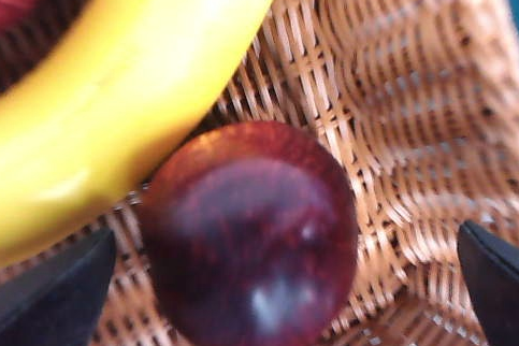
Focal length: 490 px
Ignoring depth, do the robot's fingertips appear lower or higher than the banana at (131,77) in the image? lower
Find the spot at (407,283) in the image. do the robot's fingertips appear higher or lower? higher
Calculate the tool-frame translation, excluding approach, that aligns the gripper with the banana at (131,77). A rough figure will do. 4 cm to the left; 4 cm up
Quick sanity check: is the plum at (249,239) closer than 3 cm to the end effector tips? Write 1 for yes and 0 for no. 1
